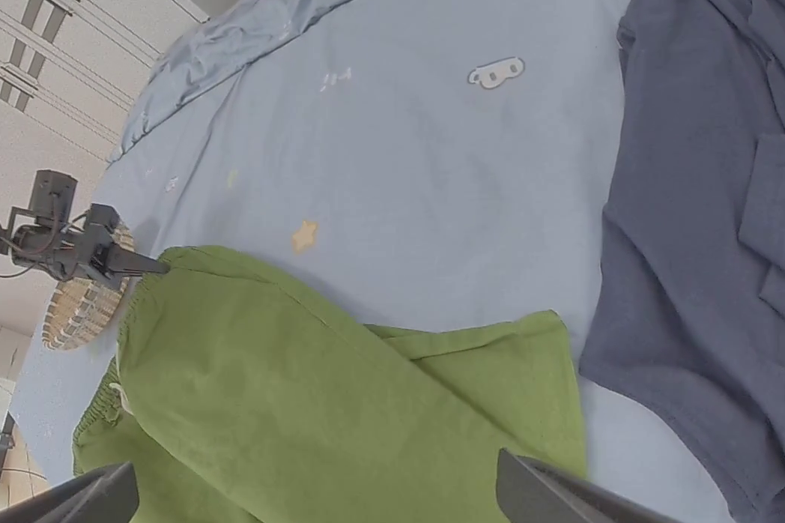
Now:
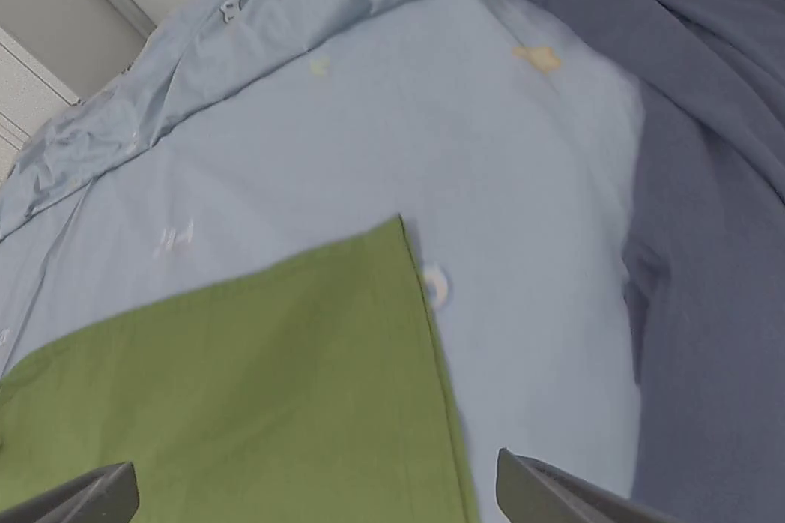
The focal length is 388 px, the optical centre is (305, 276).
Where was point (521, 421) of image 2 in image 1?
[561, 111]
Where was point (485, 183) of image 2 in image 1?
[545, 17]
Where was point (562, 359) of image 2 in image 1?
[582, 84]
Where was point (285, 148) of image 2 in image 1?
[417, 16]
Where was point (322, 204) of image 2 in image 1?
[445, 39]
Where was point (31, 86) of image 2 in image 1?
[165, 8]
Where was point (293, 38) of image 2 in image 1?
out of view
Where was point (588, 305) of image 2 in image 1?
[597, 61]
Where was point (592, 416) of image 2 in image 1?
[599, 105]
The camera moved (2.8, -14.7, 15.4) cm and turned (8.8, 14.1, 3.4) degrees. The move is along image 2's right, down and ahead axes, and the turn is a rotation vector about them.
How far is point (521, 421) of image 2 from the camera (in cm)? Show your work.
In image 1: (561, 111)
Lens distortion: too large to triangulate
Estimated depth ≈ 13.9 cm
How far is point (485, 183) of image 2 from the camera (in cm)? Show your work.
In image 1: (545, 17)
Lens distortion: too large to triangulate
Estimated depth ≈ 20.1 cm
